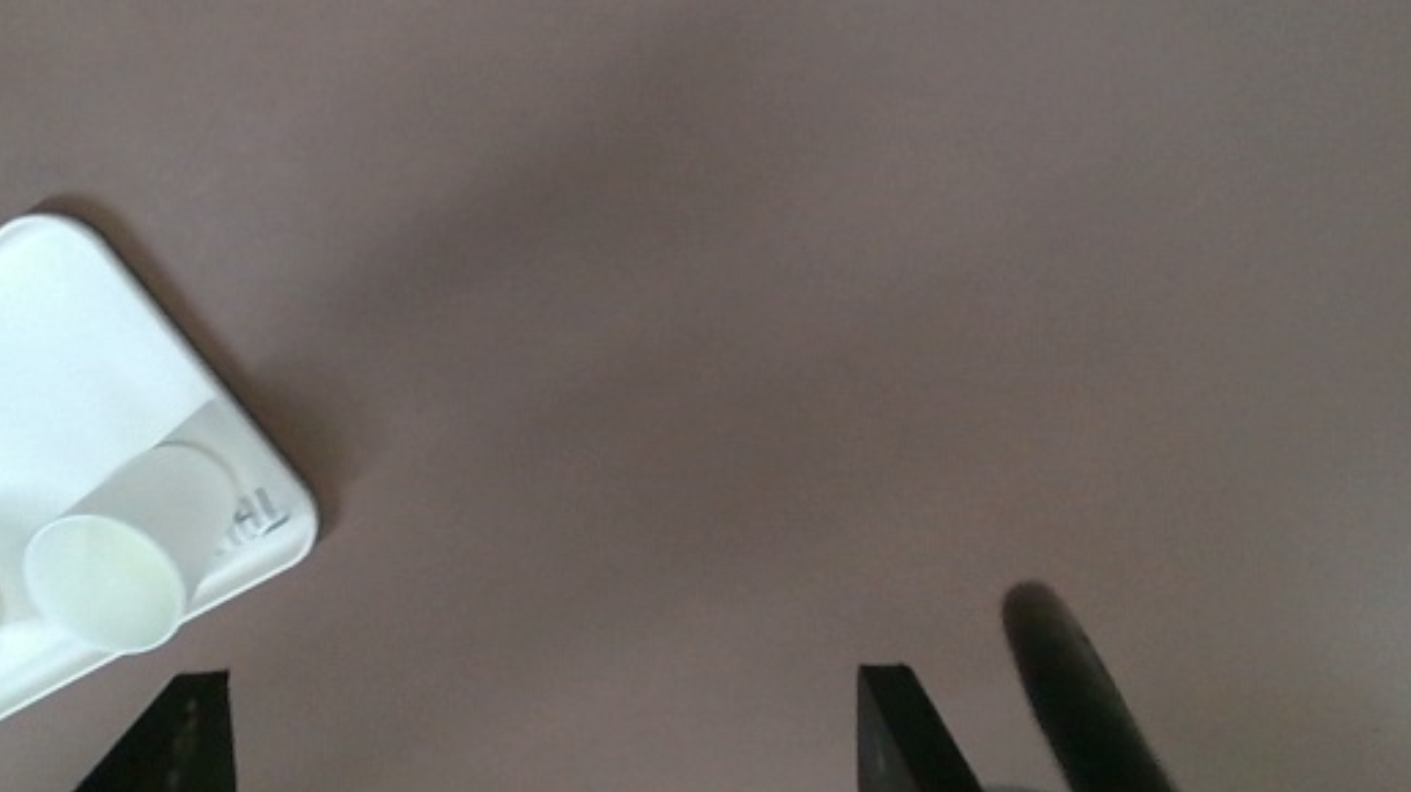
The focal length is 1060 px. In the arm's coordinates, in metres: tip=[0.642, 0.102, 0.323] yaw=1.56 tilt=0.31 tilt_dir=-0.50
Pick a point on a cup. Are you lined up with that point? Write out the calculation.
Cup: pixel (110, 568)
Where the gripper would land: (690, 156)
Error right in the image ≈ -0.250 m
Error up in the image ≈ -0.173 m
Image right, in the arm's axes = (cos(yaw), sin(yaw)) = (cos(1.56), sin(1.56)) = (0.011, 1.000)
Image up, in the arm's axes = (-sin(yaw), cos(yaw)) = (-1.000, 0.011)
Move = error right * image right + error up * image up = -0.250 * (0.011, 1.000) + (-0.173) * (-1.000, 0.011) = (0.170, -0.252) m
Target = tip + move = (0.642, 0.102) + (0.170, -0.252) = (0.812, -0.150) m
Length of the move = sqrt(0.170^2 + (-0.252)^2) = 0.304 m
Lined up (within 0.02 m)? 0.304 >= 0.02, so no
